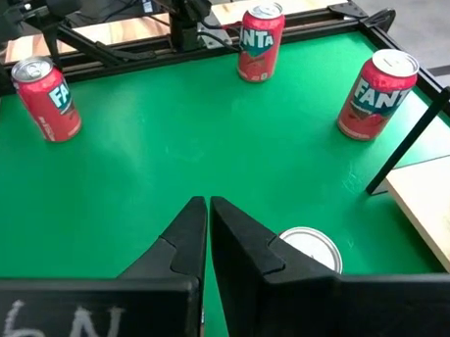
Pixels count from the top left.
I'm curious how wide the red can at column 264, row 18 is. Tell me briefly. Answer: The physical width of the red can at column 264, row 18 comes out to 6.2 centimeters.
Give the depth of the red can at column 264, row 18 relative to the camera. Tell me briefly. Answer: The distance from the camera to the red can at column 264, row 18 is 47.2 centimeters.
